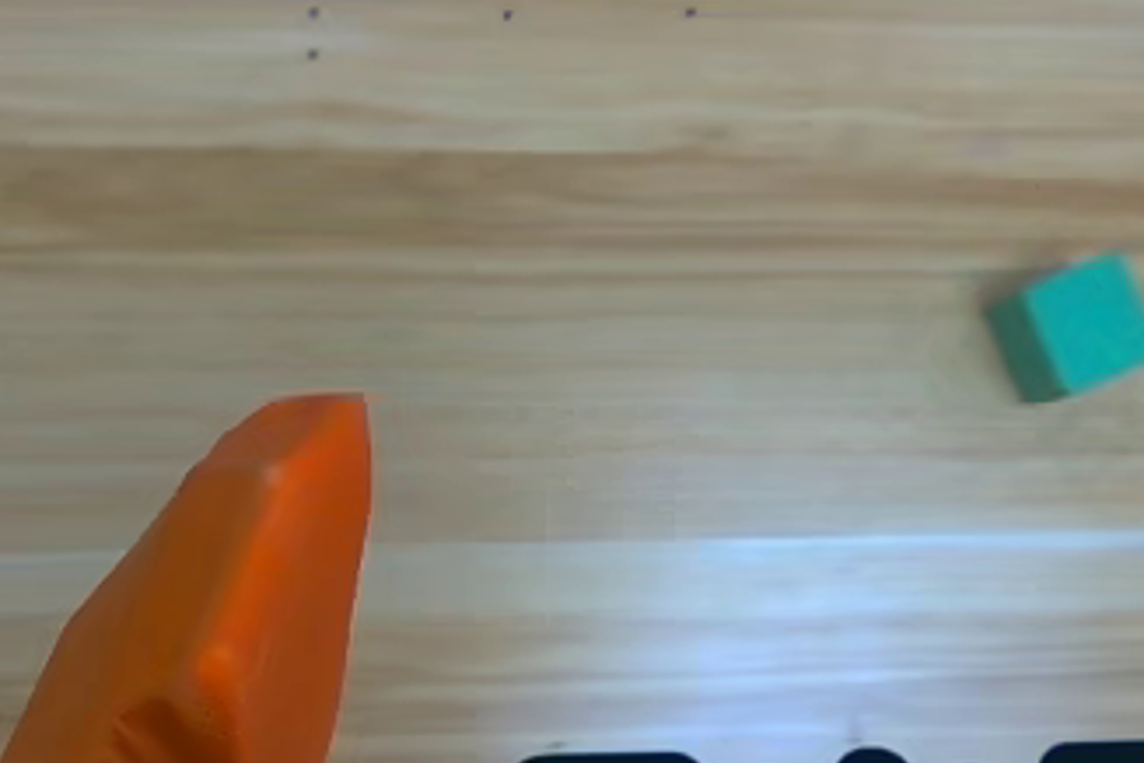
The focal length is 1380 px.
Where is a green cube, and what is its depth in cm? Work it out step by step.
Location: (1079, 323)
Endpoints: (1051, 272), (1094, 387)
Span in the image = sqrt((1094 - 1051)^2 + (387 - 272)^2) = 123 px
Real span: about 4.2 cm
Depth = focal length * real span / span in the image = 1380 * 4.2 / 123 = 47.1 cm
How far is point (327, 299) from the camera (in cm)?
48.1
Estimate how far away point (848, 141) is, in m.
0.512
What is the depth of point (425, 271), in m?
0.487
